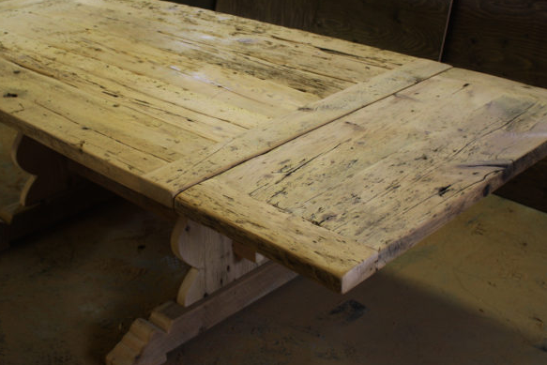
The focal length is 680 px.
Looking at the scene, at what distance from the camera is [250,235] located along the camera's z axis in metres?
1.07

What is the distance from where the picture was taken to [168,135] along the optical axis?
141 cm

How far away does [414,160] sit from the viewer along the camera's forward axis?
130cm

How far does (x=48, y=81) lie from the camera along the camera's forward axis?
169cm

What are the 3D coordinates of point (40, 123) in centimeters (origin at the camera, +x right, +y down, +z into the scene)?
(-50, -13, 145)

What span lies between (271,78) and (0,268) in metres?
1.20

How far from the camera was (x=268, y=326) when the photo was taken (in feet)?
6.61

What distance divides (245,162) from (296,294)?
959 mm

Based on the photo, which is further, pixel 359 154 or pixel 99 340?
pixel 99 340

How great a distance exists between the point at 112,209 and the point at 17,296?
0.58 metres

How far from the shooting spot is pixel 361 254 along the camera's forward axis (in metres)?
1.01

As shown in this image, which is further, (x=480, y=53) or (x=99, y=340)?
(x=480, y=53)

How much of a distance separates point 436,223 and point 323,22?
6.90 ft

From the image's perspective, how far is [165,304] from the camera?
1883 millimetres

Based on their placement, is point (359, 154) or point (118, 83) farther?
point (118, 83)

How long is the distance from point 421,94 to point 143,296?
1.09 meters

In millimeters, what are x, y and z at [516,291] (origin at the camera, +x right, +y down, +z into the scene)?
(769, 344, 2183)

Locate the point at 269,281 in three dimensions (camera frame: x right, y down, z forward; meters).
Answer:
(-0.01, 0.30, 2.07)

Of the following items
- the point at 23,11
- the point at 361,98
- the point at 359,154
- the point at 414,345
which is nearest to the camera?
the point at 359,154

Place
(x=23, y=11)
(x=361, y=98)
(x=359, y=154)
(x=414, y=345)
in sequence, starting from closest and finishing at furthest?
(x=359, y=154) → (x=361, y=98) → (x=414, y=345) → (x=23, y=11)

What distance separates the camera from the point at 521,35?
250cm

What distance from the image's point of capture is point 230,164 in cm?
128

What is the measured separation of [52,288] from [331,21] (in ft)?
5.52
